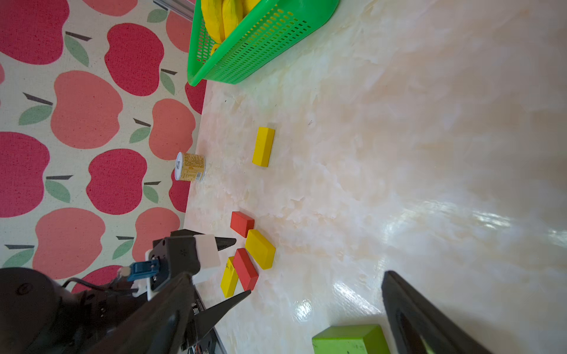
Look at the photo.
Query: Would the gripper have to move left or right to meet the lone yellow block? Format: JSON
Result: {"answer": "left"}
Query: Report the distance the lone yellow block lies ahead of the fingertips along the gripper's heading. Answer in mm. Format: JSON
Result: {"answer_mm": 250}
